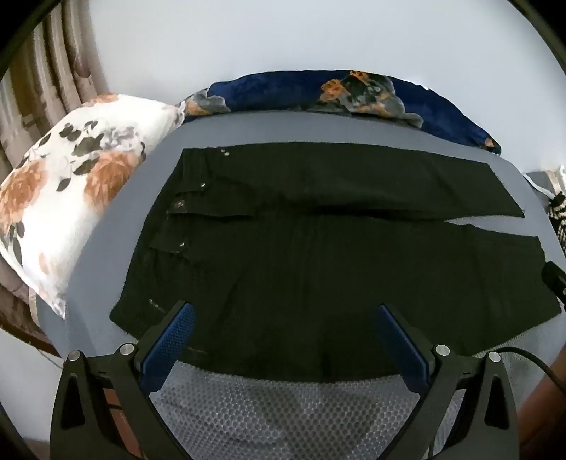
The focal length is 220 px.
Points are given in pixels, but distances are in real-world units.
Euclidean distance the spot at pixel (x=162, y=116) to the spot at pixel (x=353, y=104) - 21.6 in.
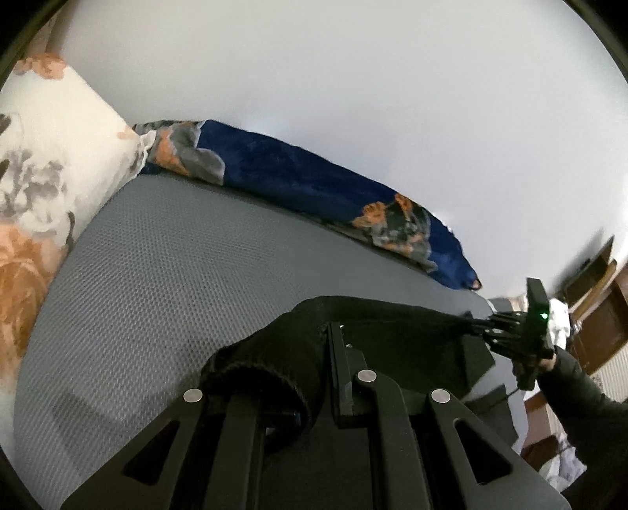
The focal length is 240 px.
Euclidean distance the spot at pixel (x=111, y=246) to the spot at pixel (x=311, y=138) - 16.2 in.
